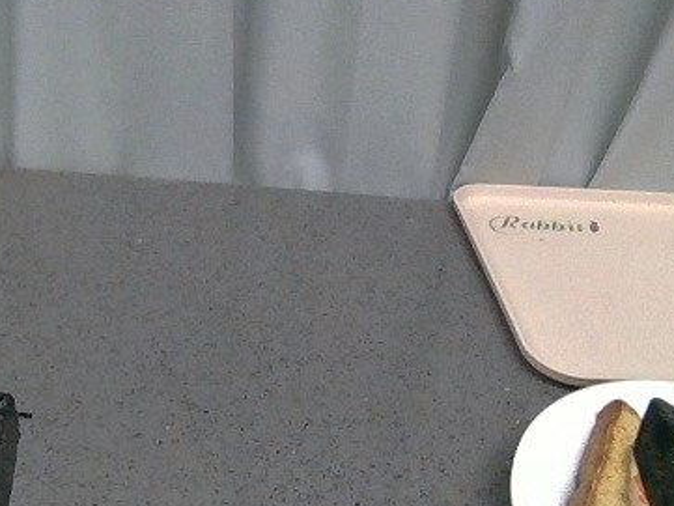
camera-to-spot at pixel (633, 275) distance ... 636mm
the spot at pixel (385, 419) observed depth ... 450mm
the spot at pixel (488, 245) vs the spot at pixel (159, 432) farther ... the spot at pixel (488, 245)
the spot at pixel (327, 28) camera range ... 623mm
